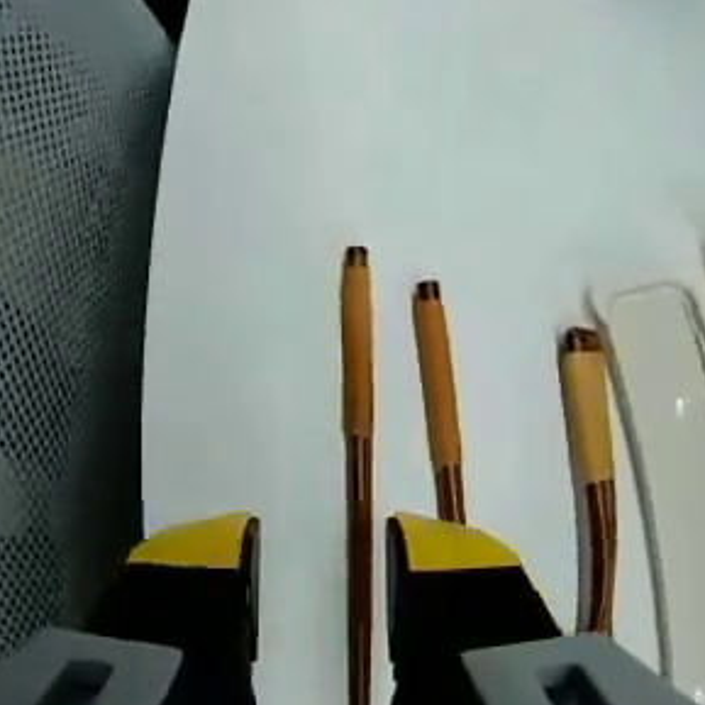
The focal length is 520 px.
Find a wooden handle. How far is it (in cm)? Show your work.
Pixel: (359, 274)
Opposite edges: (357, 247), (357, 435)
Size in the image = 435 - 247 = 188 px
Actual size: about 6.3 cm
Distance from the camera = focal length * actual size / size in the image = 520 * 6.3 / 188 = 17.4 cm
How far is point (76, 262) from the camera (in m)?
0.18
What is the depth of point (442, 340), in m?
0.16
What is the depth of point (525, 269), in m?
0.18
